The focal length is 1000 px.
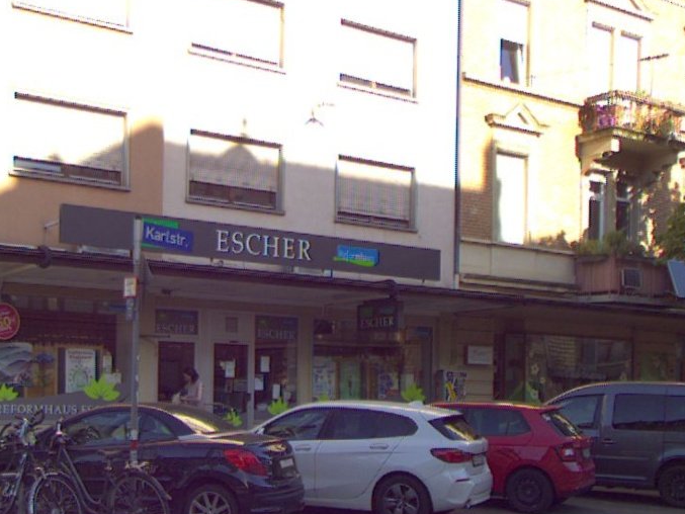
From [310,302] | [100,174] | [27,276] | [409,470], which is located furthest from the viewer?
[310,302]

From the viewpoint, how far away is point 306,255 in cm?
1863

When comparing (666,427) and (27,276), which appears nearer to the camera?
(666,427)

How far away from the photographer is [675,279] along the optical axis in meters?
26.6

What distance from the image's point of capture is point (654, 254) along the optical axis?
75.5 ft

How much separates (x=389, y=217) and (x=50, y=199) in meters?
8.37

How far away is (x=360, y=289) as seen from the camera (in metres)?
20.2

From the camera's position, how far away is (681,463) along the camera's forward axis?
1546 cm

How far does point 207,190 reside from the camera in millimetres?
19954

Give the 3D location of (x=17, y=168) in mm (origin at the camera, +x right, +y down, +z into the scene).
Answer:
(-5597, -1495, 16905)

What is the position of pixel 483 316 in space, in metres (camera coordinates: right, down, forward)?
(3.25, 1.39, 24.37)

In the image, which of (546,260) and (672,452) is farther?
(546,260)

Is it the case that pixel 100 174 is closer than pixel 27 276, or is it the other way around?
pixel 27 276

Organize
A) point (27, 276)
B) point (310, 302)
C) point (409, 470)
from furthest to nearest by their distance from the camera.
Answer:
point (310, 302)
point (27, 276)
point (409, 470)

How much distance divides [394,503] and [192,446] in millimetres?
2828

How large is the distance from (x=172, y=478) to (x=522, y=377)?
1622 centimetres

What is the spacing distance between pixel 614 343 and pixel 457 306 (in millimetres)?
6328

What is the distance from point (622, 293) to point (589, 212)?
2.80m

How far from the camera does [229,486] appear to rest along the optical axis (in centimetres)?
1012

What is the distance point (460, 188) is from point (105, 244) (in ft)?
32.5

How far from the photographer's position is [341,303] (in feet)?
71.2

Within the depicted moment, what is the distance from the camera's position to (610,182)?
2824cm

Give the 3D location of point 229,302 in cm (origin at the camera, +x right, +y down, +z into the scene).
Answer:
(-229, 86, 1994)
